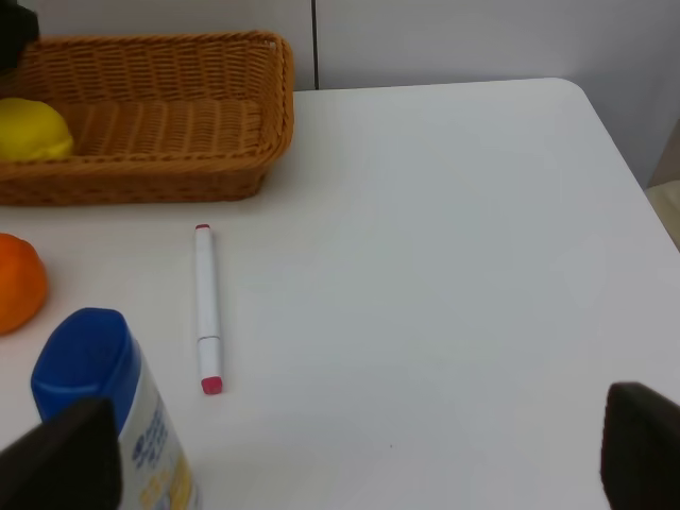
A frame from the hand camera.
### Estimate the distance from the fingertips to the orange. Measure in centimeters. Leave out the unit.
38.4

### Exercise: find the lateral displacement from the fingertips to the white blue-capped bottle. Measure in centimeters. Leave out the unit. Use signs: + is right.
-9.6

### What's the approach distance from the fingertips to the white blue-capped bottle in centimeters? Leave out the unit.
12.0

